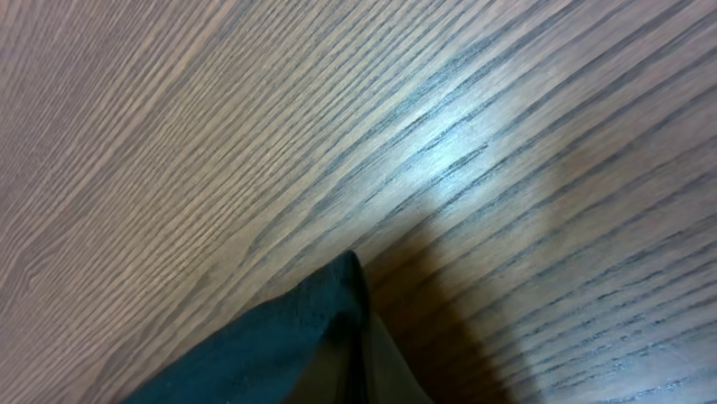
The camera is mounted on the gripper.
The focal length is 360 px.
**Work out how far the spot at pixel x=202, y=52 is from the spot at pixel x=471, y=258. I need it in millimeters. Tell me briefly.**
It comes to 156 millimetres.

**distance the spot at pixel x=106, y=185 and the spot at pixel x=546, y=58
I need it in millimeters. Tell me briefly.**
My estimate is 235 millimetres.

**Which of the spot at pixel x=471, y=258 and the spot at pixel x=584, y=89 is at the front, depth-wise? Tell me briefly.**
Looks like the spot at pixel x=584, y=89.

